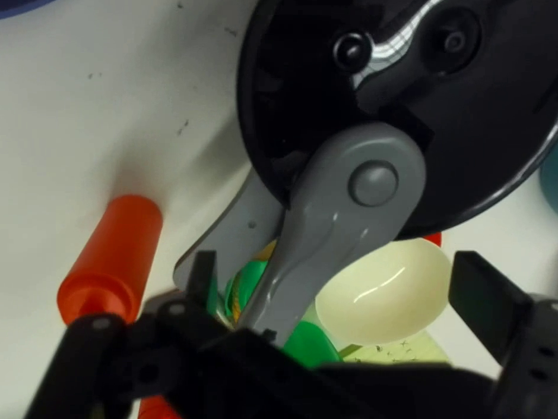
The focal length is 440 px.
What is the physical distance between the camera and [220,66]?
23.0 cm

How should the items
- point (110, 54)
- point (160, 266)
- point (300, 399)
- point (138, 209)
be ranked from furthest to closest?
1. point (160, 266)
2. point (138, 209)
3. point (110, 54)
4. point (300, 399)

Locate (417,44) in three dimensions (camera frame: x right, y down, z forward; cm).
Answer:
(4.4, -5.3, 14.5)

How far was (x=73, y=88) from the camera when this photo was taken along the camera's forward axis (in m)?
0.225

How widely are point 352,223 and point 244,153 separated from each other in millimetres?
112

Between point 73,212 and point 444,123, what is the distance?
21.2 centimetres

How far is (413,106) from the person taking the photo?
15.3cm

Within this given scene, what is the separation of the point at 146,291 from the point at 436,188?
0.205 meters

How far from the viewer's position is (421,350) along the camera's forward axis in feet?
1.112

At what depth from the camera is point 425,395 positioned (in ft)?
0.294

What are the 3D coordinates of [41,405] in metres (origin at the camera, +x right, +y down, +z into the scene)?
(-0.046, 0.038, 0.080)

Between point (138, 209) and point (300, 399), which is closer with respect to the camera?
point (300, 399)

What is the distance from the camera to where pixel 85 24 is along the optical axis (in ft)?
0.695

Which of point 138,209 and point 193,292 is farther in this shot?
point 138,209

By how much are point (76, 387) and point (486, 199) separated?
153 millimetres

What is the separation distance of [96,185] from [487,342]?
0.700 feet

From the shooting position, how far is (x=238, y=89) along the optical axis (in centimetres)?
14.9

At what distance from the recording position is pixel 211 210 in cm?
26.9

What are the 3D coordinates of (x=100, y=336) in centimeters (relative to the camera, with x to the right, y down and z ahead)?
(-4.2, 3.0, 10.0)

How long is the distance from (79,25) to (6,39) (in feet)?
0.123

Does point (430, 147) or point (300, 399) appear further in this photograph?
point (430, 147)

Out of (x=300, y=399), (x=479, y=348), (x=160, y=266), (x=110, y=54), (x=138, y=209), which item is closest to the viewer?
(x=300, y=399)

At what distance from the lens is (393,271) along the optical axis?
265mm
